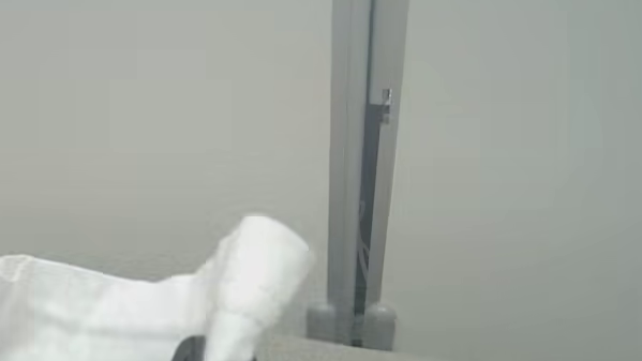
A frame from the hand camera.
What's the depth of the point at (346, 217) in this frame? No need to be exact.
66 centimeters
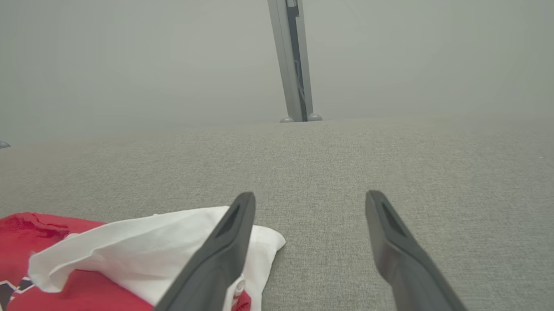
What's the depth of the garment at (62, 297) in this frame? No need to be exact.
17 centimeters
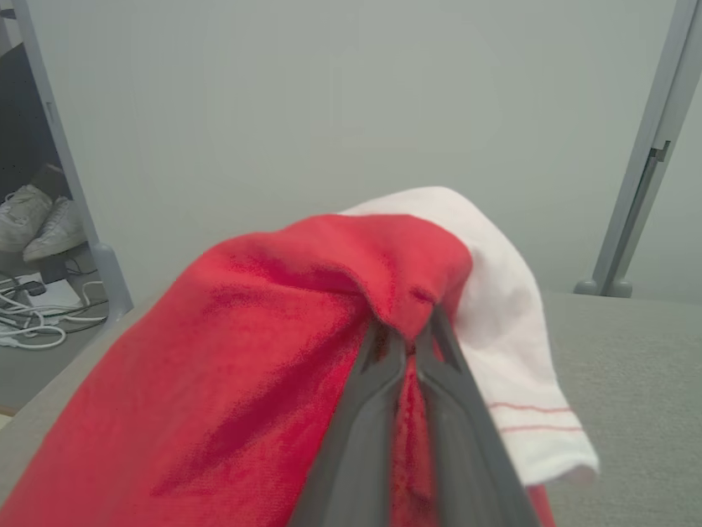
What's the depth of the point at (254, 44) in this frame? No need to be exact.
66 centimeters
